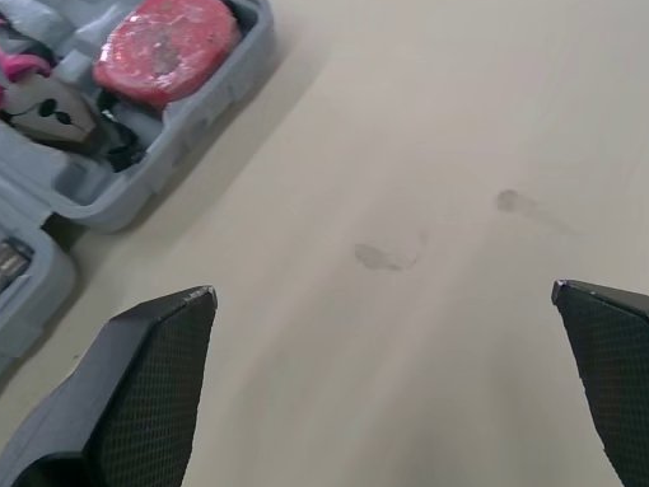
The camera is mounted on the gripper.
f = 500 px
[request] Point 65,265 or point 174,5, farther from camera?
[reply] point 174,5
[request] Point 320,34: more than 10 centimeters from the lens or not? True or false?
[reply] True
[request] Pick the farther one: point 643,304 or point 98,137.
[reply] point 98,137
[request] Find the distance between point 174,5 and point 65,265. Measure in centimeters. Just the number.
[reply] 12.2
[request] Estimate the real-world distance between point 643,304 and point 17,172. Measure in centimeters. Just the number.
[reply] 21.2
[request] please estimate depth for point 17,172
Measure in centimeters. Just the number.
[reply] 19.8
